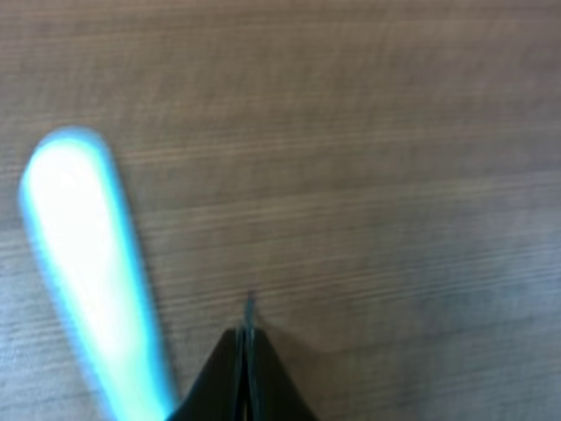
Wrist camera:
- camera to the surface at x=91, y=328 distance pls
Give it in centimetres. Digits only.
= 9.7
- Camera-to-surface at x=417, y=69 range, in centimetres? Digits only.
= 14.1
- the depth at the surface at x=462, y=353, in centimetres? Digits only.
= 11.2
- I need the depth offset of the surface at x=361, y=186 relative to the surface at x=5, y=301, please. Give it in centimetres. Digits only.
= 2.8
- Estimate the real-world distance between the surface at x=91, y=328 and the surface at x=82, y=283. Give it in centimetres. Digits only.
= 1.2
